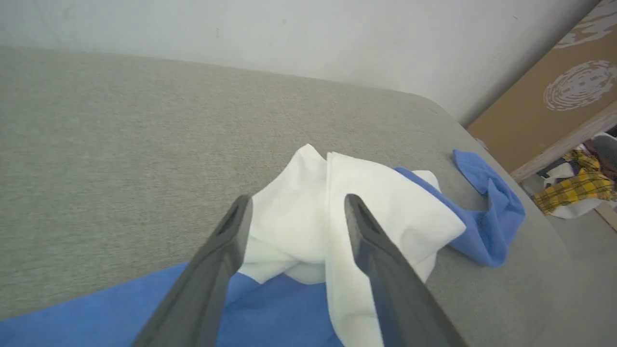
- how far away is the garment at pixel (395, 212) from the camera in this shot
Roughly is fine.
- About 176mm
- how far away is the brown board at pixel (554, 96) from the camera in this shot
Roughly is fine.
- About 734mm
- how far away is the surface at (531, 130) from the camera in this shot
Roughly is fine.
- About 802mm
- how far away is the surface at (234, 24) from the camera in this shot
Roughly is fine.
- About 446mm
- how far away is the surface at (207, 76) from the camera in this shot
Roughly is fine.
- About 328mm
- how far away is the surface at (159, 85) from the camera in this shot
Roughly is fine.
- About 279mm
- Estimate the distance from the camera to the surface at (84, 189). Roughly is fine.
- About 170mm
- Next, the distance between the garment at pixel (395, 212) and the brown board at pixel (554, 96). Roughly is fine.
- About 967mm
